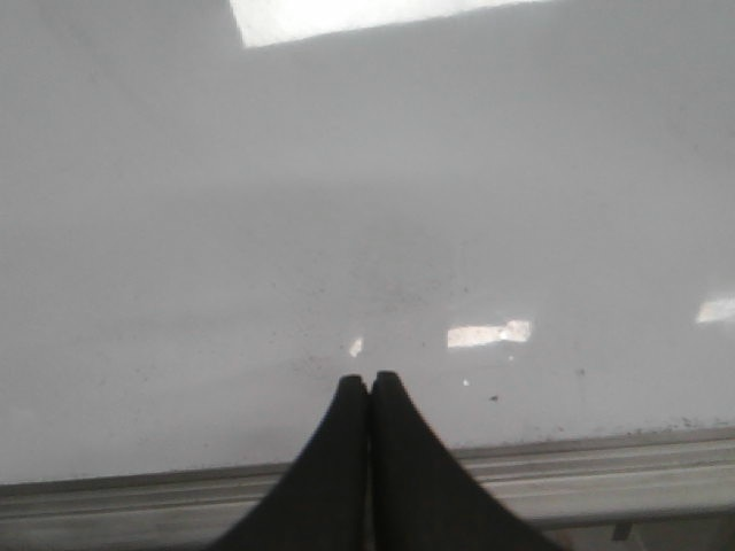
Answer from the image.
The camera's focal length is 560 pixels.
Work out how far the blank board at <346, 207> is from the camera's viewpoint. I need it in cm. 16 cm
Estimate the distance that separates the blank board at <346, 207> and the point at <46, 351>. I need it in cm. 9 cm
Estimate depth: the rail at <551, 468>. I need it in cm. 14 cm
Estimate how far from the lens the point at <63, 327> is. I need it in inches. 6 in
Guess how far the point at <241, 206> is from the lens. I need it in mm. 157 mm
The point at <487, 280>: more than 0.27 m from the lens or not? no
